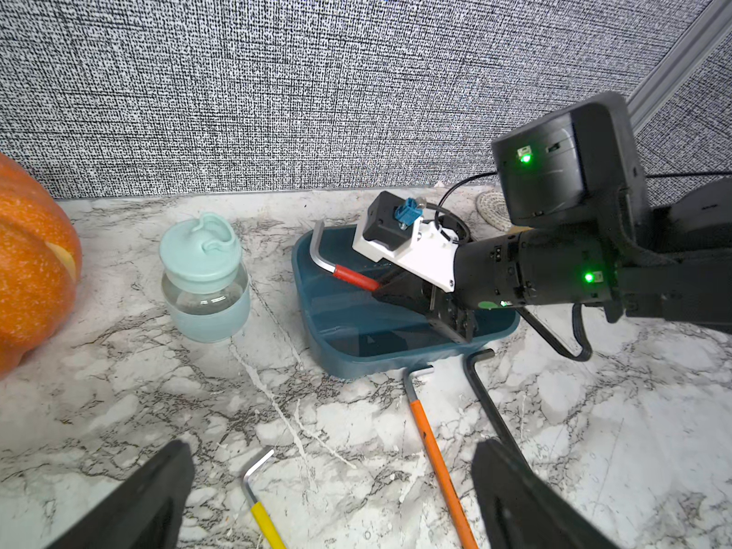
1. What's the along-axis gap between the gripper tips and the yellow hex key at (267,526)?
6.8cm.
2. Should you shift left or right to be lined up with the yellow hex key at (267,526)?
That's left.
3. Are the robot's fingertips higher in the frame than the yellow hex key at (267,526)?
Yes.
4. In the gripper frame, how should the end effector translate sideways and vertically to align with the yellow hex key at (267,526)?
Move the gripper 4.6cm left and 17.7cm down.
